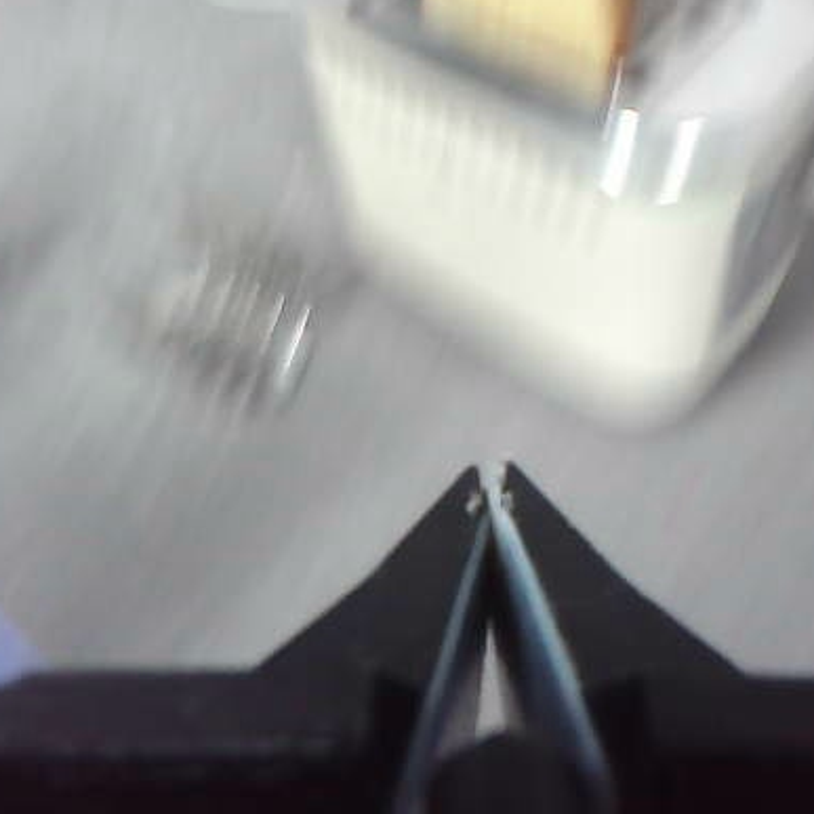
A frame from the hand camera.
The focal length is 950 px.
> How far away from the fingertips is the toaster at <573, 194>? In centimetres, please. A rough figure will do.
Around 30 centimetres, I'd say.
